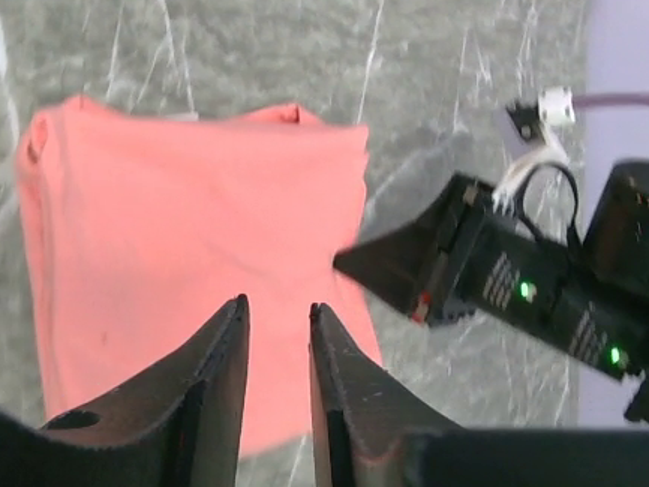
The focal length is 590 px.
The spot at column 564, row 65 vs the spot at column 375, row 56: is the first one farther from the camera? Yes.
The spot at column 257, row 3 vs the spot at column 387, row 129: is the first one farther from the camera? No.
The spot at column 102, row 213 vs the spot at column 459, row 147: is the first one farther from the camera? No.
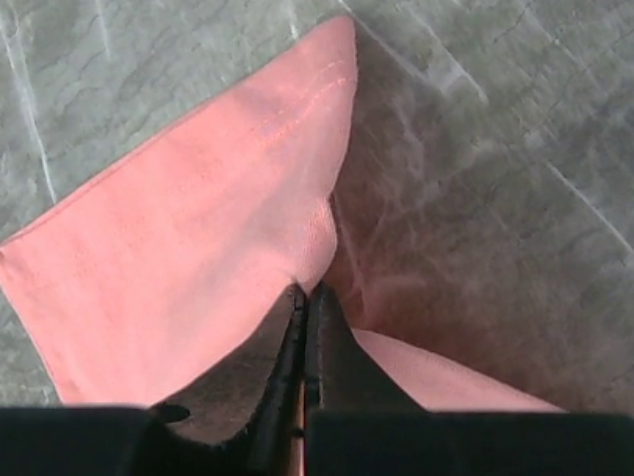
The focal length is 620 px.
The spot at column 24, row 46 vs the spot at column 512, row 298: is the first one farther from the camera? Yes.
